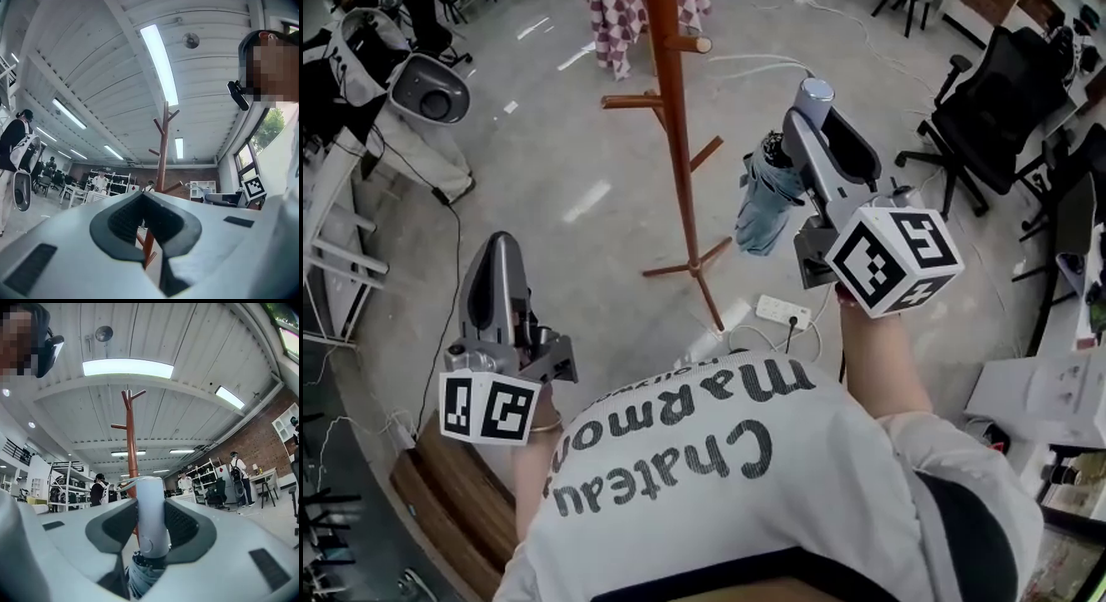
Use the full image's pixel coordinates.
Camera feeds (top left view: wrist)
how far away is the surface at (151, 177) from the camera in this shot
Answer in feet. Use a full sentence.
The depth of the surface at (151, 177) is 15.0 ft.
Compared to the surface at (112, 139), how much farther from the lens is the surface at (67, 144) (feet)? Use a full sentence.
With the surface at (112, 139) set to zero depth, the surface at (67, 144) sits at 3.4 ft.
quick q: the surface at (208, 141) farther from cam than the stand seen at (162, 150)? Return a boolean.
True
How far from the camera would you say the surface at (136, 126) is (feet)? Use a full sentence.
The surface at (136, 126) lies at roughly 8.8 ft from the camera.
